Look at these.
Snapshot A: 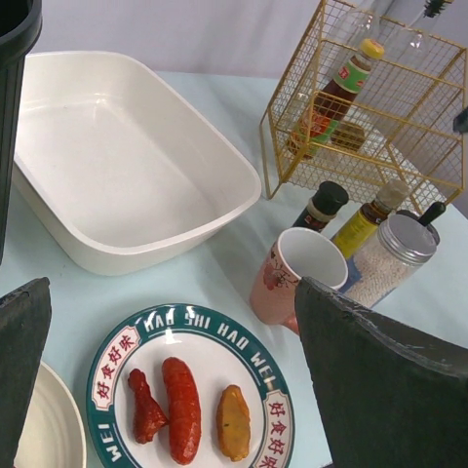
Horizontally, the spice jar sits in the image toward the right.
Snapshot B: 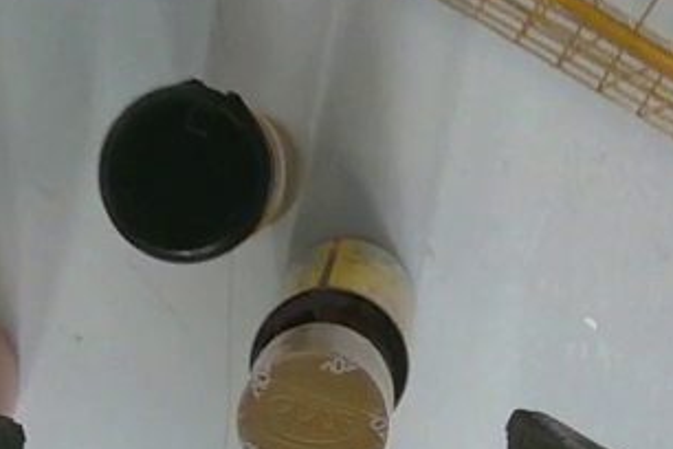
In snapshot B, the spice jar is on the left.
